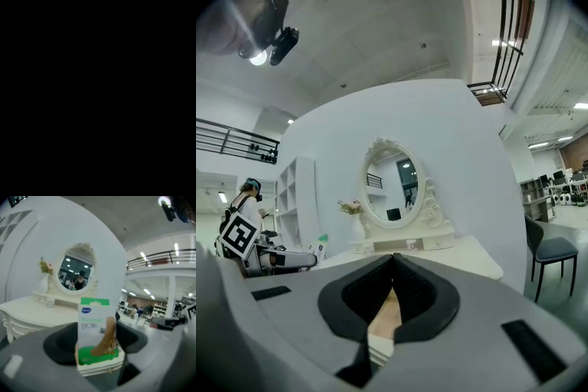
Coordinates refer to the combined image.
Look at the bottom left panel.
> Can you tell how far point [83, 266] is from the camera in meters?
0.69
> How far away from the viewer does point [93, 272] sit in meters?
0.74
> Taking 2 meters as the threshold, is point [136, 248] beyond it from the camera?
Yep.
> Camera-to-point [149, 278] range in meters?
2.26
> Please report the distance between the lens and point [149, 286]. I need it in meters.
3.22
> Give the depth of point [146, 283] relative to the camera. I need it in meters.
3.11
